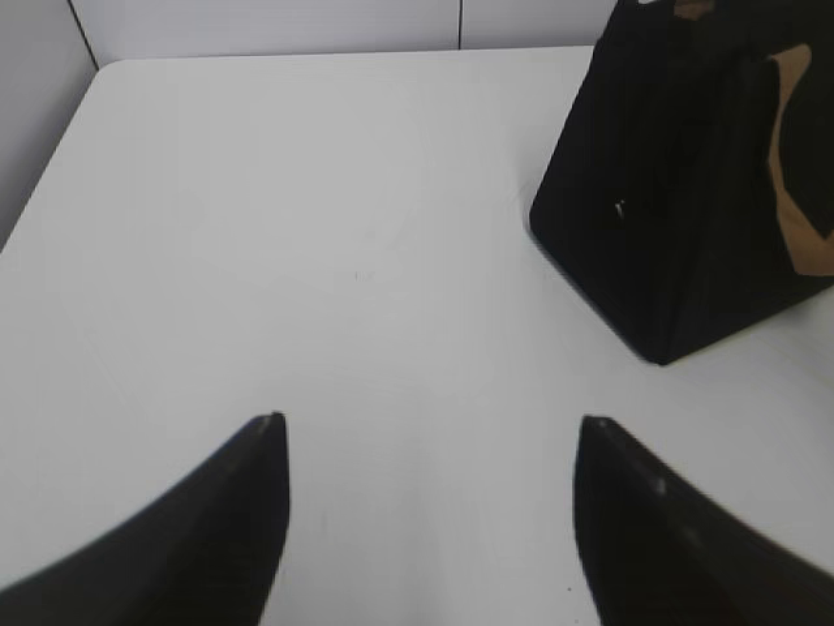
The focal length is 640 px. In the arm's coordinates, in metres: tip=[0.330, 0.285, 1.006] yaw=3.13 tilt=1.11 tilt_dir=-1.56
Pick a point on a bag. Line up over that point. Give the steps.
Bag: at (678, 183)
Spot straight below the gripper: below the image
Gap right in the image ≈ 0.142 m
Gap up in the image ≈ 0.242 m
Image right, in the arm's axes = (cos(yaw), sin(yaw)) = (cos(3.13), sin(3.13)) = (-1.000, 0.012)
Image up, in the arm's axes = (-sin(yaw), cos(yaw)) = (-0.012, -1.000)
Move = gap right · image right + gap up · image up = 0.142 · (-1.000, 0.012) + 0.242 · (-0.012, -1.000) = (-0.145, -0.240) m
Goal = tip + move = (0.330, 0.285) + (-0.145, -0.240) = (0.185, 0.045) m
Length of the move = √((-0.145)² + (-0.240)²) = 0.280 m
Lined up to begin with (within 0.02 m)? 0.280 ≥ 0.02, so no
